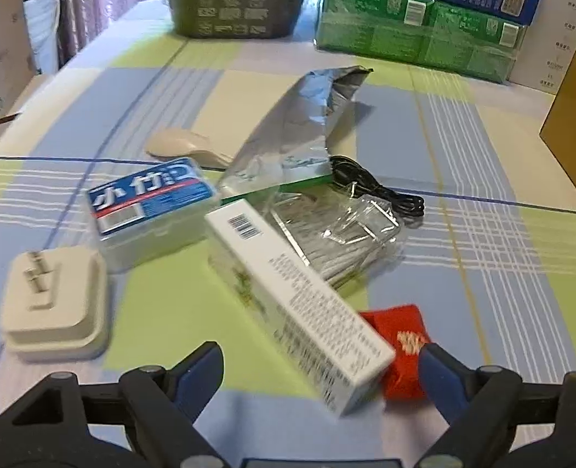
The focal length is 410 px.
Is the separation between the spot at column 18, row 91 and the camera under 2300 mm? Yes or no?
Yes.

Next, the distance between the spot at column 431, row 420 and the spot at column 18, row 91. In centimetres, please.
132.7 cm.

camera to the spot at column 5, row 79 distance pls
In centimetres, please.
89.9 cm.

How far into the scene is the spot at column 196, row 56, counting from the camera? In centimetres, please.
44.4 cm.

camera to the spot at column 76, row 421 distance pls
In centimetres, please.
7.1 cm.

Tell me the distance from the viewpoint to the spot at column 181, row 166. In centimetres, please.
26.6 cm.

